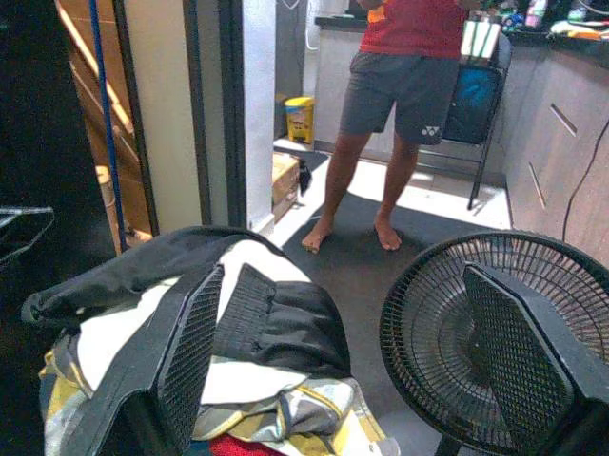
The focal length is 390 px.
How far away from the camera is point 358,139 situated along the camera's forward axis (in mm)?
1391

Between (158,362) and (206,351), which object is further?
(206,351)

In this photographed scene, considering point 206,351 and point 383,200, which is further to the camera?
point 383,200

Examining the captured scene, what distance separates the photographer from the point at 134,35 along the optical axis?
3.446 feet

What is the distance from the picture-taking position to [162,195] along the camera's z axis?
126.0 centimetres

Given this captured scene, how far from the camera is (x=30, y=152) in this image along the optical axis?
0.432 meters

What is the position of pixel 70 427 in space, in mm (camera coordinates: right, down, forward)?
(-215, 188, 357)

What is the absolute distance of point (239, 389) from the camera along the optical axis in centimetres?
34.2

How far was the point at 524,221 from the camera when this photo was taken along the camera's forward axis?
1.505m

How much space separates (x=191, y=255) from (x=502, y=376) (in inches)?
15.99

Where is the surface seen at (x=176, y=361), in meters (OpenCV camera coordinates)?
(-0.025, 0.027, 0.075)

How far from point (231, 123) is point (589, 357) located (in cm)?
119.3

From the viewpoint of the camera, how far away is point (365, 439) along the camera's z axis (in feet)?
1.323

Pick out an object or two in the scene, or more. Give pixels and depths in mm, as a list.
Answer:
- small white brand logo (431, 132): 1368 mm

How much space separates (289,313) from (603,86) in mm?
1119

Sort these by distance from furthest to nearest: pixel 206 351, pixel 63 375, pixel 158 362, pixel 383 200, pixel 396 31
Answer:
pixel 383 200 → pixel 396 31 → pixel 63 375 → pixel 206 351 → pixel 158 362

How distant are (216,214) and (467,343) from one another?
0.894 meters

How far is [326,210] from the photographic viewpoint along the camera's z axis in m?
1.535
